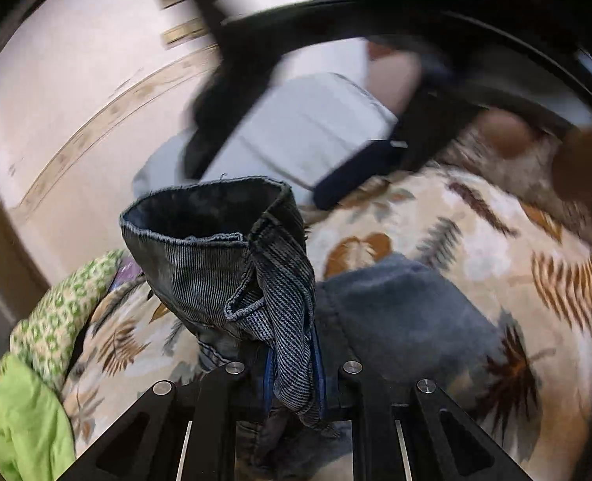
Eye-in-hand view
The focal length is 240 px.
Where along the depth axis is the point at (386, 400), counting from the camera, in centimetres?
6.0 cm.
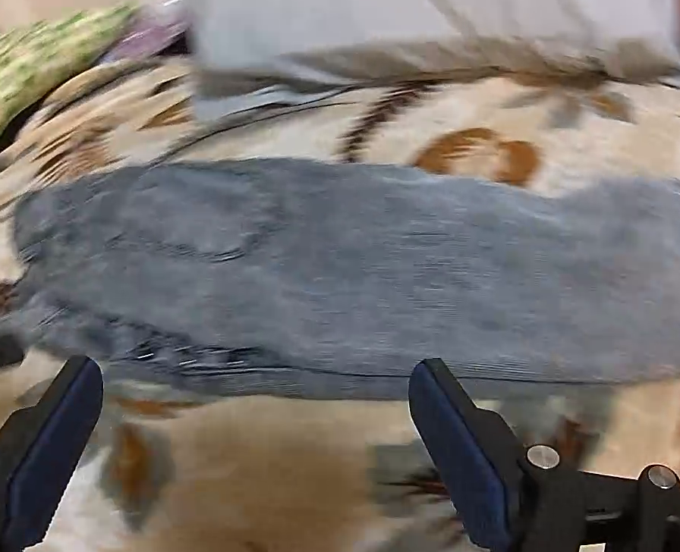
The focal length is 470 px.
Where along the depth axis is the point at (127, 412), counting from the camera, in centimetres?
28.9 cm.
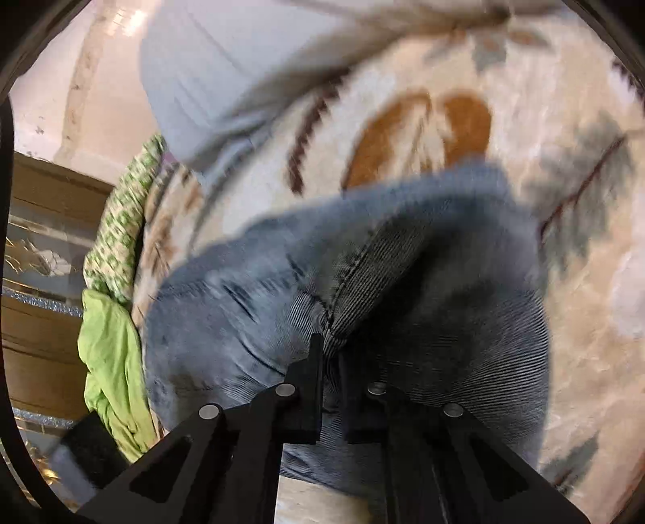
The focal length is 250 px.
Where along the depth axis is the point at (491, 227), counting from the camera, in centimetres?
10.5 cm.
